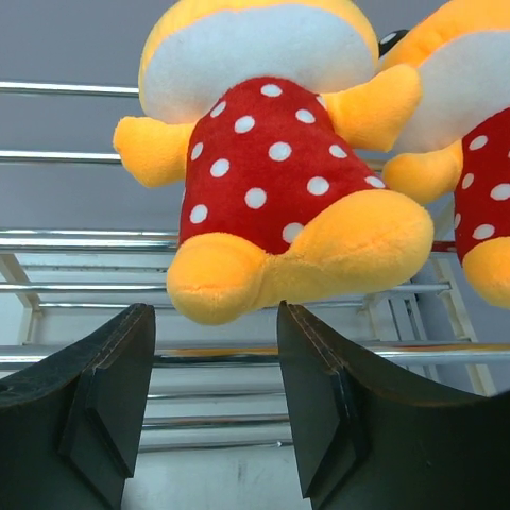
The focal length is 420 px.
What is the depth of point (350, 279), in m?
0.140
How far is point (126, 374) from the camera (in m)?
0.111
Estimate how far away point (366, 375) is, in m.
0.078
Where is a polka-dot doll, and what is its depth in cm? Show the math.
Pixel: (262, 92)
Edges: (127, 168), (392, 144)
Size in the image = sqrt((392 - 127)**2 + (168 - 144)**2) = 266 px
True size ~ 11.7 cm
Distance = focal length * true size / size in the image = 420 * 11.7 / 266 = 18.5 cm
